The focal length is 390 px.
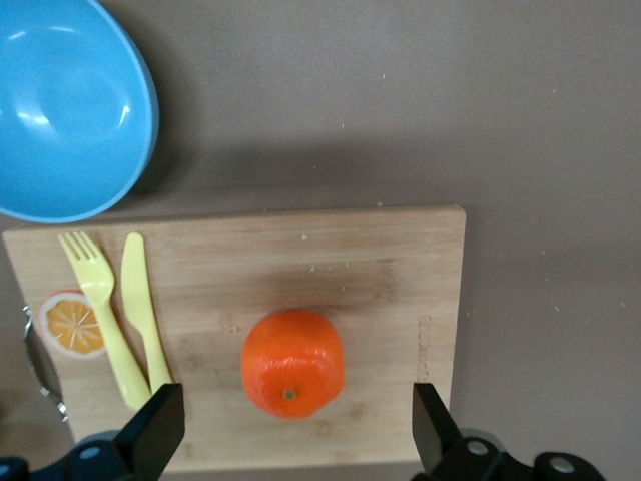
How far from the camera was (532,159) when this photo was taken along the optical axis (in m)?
0.276

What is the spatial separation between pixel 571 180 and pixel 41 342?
433 millimetres

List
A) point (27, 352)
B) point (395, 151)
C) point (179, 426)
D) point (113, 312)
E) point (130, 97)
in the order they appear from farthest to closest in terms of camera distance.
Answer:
point (27, 352) → point (113, 312) → point (395, 151) → point (130, 97) → point (179, 426)

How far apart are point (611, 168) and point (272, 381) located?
28.4cm

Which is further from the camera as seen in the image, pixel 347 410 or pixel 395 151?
pixel 347 410

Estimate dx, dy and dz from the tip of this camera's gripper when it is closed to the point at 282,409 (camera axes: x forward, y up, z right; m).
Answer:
(0.098, -0.049, -0.017)

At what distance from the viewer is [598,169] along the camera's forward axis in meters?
0.280

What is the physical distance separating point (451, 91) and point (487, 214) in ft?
0.306

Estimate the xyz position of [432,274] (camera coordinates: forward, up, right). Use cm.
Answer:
(29.0, -2.2, 8.1)

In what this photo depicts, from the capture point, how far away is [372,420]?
33.8cm

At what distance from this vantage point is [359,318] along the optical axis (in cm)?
30.1

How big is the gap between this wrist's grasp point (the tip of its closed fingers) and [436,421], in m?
0.064

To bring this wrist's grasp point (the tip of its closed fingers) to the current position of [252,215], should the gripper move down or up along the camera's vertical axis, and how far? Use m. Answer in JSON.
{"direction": "up", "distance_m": 0.083}

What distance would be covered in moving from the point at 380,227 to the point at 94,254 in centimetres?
20.4

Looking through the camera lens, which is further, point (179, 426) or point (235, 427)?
point (235, 427)

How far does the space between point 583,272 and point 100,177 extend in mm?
362

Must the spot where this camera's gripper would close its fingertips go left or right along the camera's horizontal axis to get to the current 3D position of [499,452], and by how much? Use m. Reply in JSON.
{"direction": "right", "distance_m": 0.058}

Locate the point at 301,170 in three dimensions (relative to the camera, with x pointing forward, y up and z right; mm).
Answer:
(275, 52, -15)

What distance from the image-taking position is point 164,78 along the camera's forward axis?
0.825 ft

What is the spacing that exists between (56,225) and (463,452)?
0.297 metres

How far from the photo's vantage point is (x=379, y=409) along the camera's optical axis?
33.3 centimetres

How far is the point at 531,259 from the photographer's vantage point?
303mm

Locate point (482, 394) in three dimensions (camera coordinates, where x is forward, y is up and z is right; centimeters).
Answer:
(34.6, -13.4, 14.2)

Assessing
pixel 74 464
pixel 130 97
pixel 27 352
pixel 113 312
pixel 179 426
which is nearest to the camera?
pixel 74 464

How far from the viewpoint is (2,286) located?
299 mm

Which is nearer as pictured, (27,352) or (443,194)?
(443,194)

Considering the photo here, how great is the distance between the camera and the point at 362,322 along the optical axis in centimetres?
30.3
